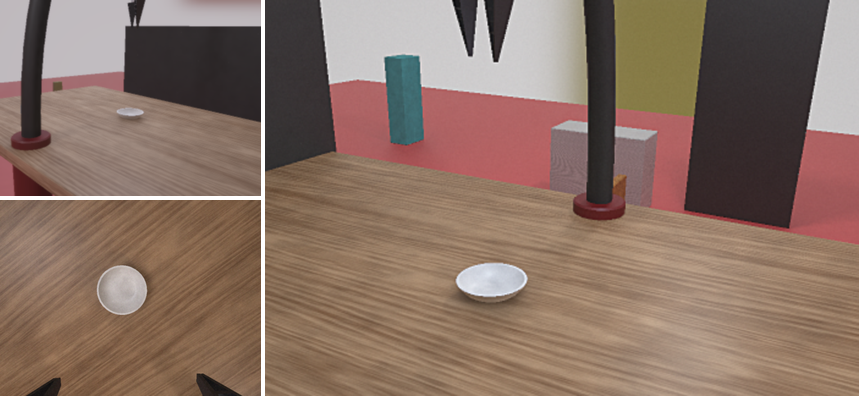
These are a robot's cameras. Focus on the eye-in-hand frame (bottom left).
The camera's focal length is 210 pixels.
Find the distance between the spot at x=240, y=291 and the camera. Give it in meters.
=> 0.378
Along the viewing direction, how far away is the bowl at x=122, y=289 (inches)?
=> 14.8
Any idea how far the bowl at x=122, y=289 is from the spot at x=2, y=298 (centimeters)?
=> 21.9
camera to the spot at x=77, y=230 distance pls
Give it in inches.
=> 14.1
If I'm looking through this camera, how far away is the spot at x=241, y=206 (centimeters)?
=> 34.9
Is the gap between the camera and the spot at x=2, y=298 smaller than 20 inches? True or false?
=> True.
